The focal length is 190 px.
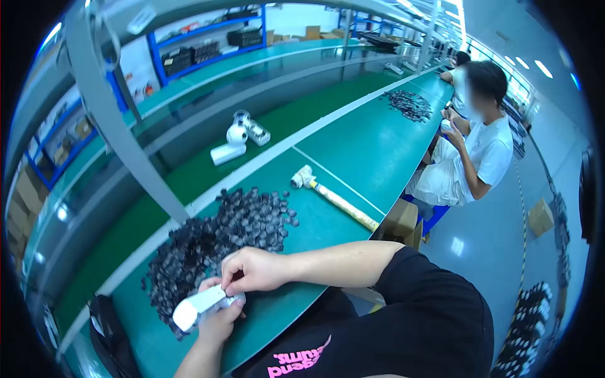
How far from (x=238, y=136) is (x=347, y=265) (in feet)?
1.424

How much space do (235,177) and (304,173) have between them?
0.196 meters

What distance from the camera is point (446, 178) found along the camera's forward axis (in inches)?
33.79

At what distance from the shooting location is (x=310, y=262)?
0.310m

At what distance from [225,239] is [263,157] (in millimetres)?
276

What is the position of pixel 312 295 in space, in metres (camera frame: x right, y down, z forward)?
(0.027, 0.216, 0.370)

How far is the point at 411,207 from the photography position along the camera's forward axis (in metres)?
1.058

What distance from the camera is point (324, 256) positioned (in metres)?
0.320

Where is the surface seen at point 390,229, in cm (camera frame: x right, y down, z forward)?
(56.7, 22.2, 110.6)

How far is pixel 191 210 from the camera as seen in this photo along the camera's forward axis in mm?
454

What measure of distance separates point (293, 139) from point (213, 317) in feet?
1.784

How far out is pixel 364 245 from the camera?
1.154 ft

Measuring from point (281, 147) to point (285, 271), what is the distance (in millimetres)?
408

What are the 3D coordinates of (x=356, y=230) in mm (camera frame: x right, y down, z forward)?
(135, 87, 444)

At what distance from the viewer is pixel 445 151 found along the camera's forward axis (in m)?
1.016

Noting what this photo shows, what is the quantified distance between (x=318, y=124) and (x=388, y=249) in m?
0.492

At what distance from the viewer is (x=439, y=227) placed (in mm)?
1184

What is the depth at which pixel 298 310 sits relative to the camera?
34.7 cm
